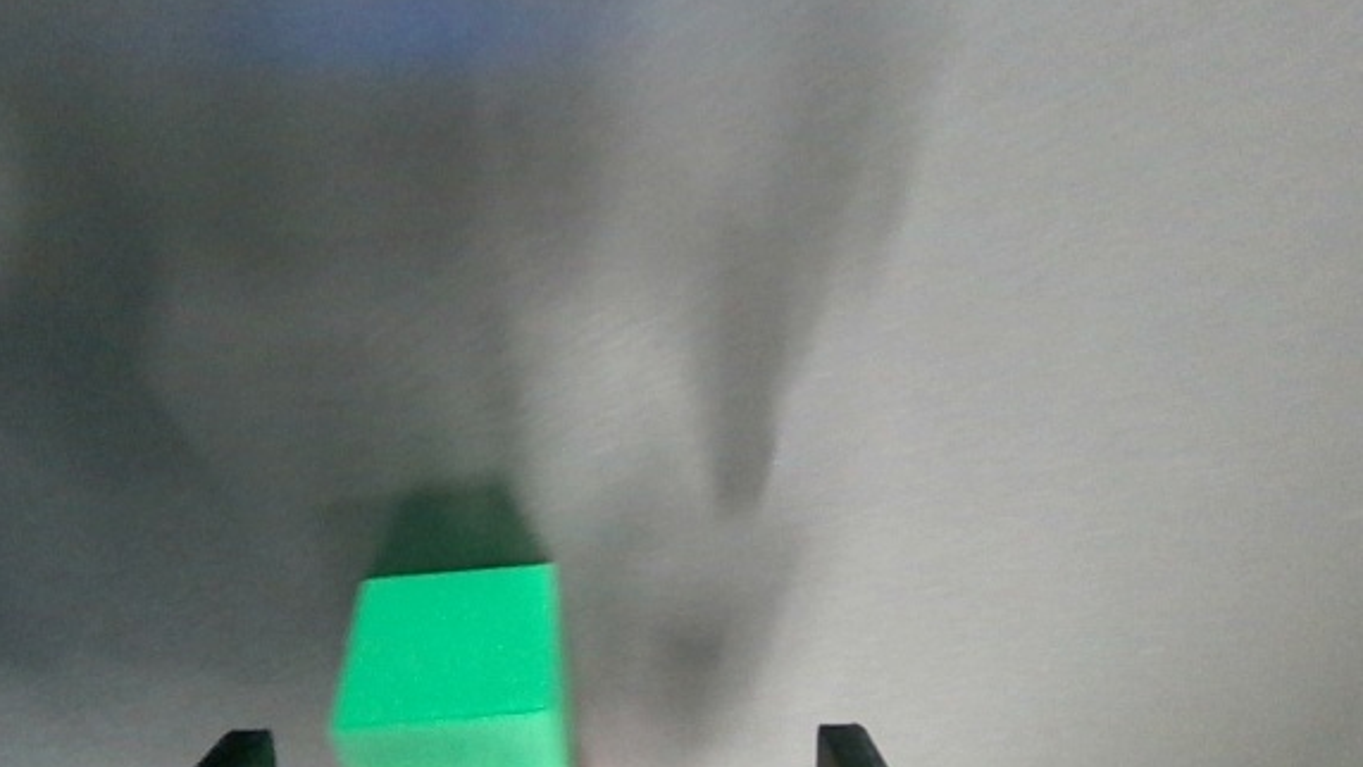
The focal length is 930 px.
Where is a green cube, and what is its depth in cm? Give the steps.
Pixel: (449, 725)
Opposite edges: (333, 722), (566, 702)
Size in pixels = √((566 − 333)² + (722 − 702)²) = 234 px
Real size ≈ 3.5 cm
Distance from the camera = focal length × real size ÷ size in pixels = 930 × 3.5 ÷ 234 = 13.9 cm
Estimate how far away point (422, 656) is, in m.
0.151
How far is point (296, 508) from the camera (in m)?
0.161
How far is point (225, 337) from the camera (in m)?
0.141
